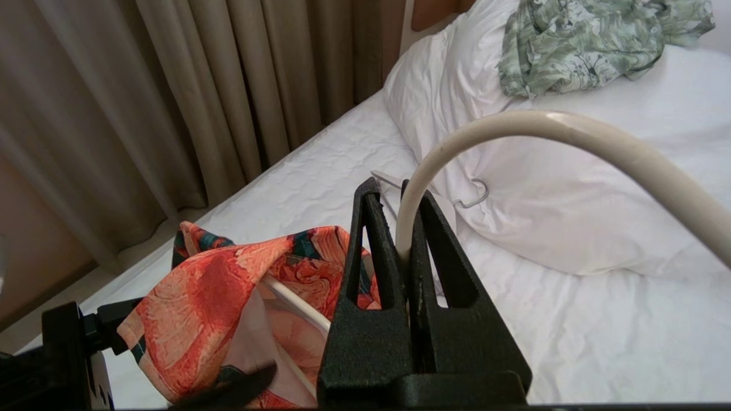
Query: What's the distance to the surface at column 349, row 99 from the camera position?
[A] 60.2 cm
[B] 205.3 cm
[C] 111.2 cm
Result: B
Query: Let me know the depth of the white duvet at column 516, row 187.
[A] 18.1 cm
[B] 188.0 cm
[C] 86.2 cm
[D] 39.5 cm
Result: C
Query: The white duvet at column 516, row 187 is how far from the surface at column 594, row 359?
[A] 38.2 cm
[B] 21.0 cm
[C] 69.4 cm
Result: A
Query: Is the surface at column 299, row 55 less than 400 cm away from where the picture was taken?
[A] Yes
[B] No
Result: A
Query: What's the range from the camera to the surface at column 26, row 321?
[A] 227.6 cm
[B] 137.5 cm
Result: B
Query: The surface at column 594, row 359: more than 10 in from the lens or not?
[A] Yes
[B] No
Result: A
